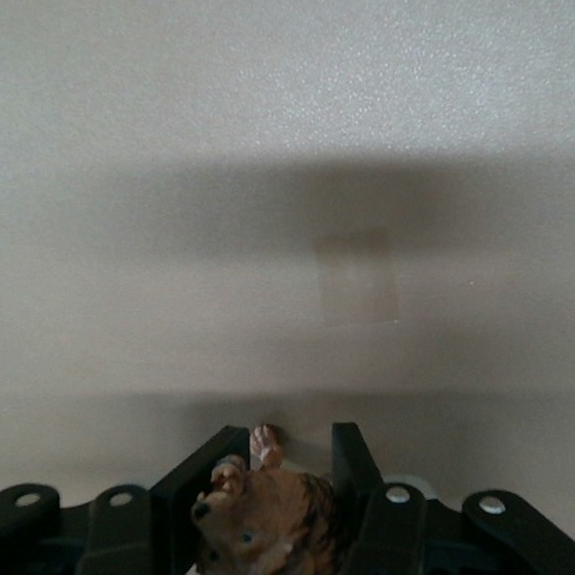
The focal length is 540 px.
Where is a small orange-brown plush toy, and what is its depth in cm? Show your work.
Location: (266, 520)
Endpoints: (197, 500), (333, 500)
Apparent size = 333 - 197 = 136 px
Real size ≈ 3.4 cm
Distance = focal length · real size / apparent size = 540 · 3.4 / 136 = 13.5 cm
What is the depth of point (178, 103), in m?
0.163
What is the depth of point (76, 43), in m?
0.163
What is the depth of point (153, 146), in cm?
16.7
